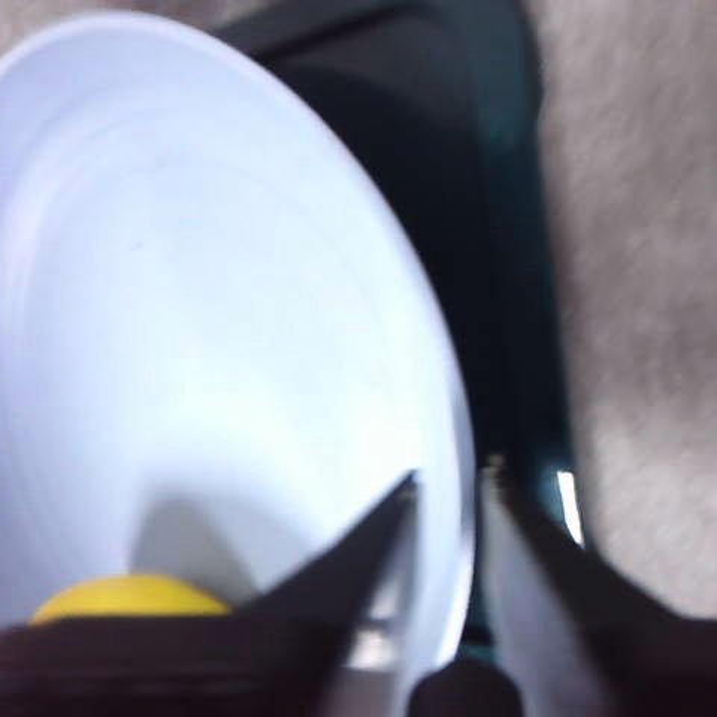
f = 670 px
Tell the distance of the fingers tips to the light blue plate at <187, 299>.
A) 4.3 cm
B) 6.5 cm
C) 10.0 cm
C
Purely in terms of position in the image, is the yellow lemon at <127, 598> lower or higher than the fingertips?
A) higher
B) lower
B
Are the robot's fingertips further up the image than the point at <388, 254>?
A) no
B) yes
A
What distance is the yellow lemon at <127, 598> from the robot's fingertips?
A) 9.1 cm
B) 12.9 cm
B
